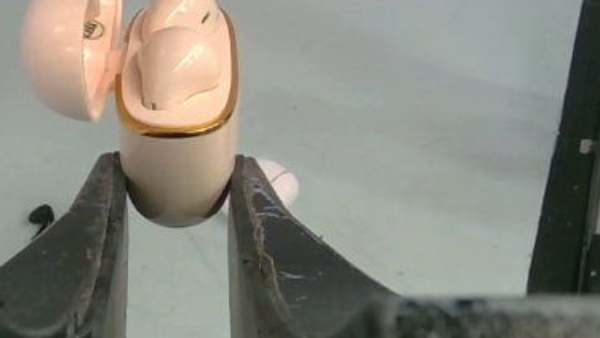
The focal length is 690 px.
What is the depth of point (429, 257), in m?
0.443
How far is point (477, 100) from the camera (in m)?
0.542
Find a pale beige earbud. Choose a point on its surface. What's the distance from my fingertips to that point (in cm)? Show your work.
Where the fingertips would meet: pixel (187, 168), depth ≈ 14.9 cm
Pale beige earbud: pixel (176, 56), depth ≈ 12.4 cm
Forward = object depth − fingertip depth = 12.4 − 14.9 = -2.5 cm
Right of the fingertips ≈ -0.1 cm
Down from the fingertips ≈ -2.3 cm
Distance = √(forward² + right² + down²) = √((-2.5)² + (-0.1)² + (-2.3)²) = 3.4 cm
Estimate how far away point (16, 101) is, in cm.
59.4
